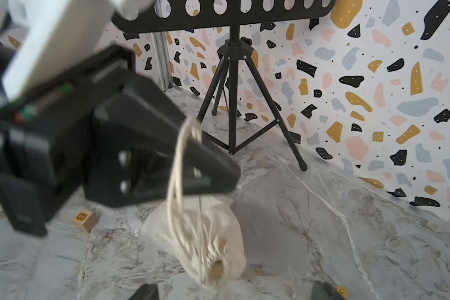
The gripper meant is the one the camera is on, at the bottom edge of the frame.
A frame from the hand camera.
Query: What is the forward (approach-axis) distance from the jaw tips to the tripod at x=236, y=50? A rough figure will do.
Result: approximately 410 millimeters
Query: In the robot's wrist image, does the tool tip move up or down to aim at the tripod at x=236, y=50?
Result: up
Query: What lateral offset do the fingertips have to make up to be aligned with the tripod at x=236, y=50? A rough figure will do.
Result: left 5 millimeters
